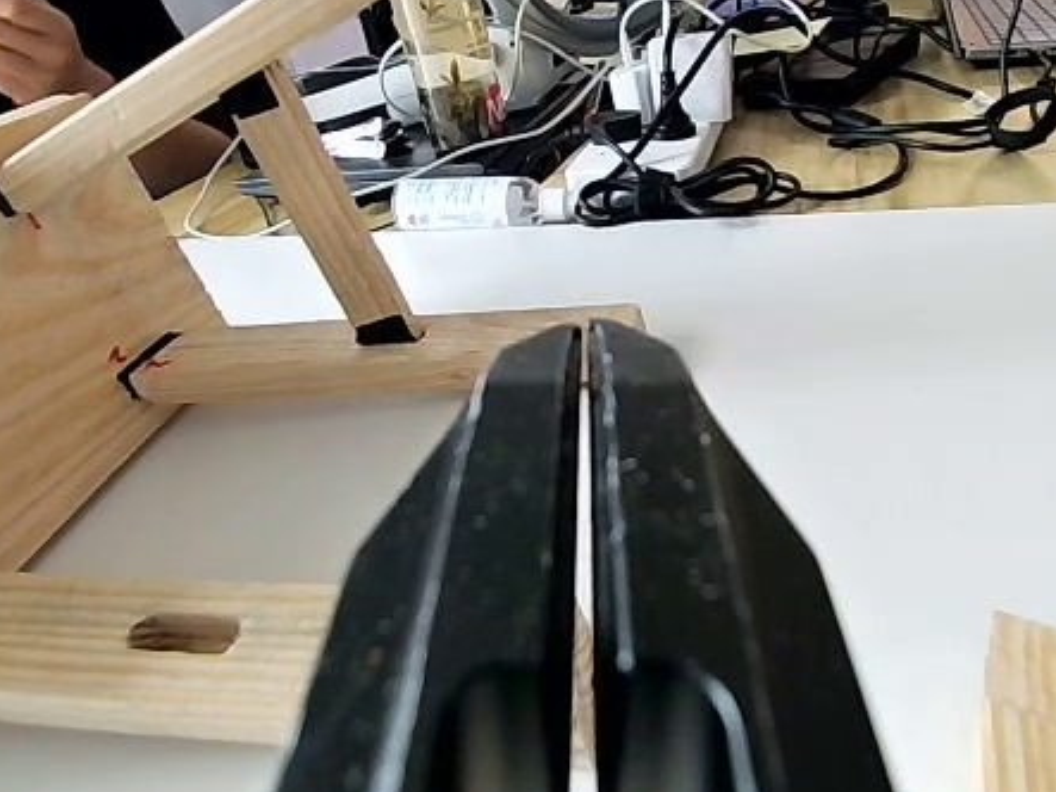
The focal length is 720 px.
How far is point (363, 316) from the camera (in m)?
0.305
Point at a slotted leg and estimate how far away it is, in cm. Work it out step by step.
Position in the image: (13, 647)
Endpoints: (70, 729), (81, 579)
Size in pixels = sqrt((81 - 70)**2 + (729 - 579)**2) = 150 px
Real size ~ 4.1 cm
Distance = focal length * real size / size in pixels = 720 * 4.1 / 150 = 19.7 cm
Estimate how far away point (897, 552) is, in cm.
21.6
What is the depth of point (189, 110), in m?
0.260
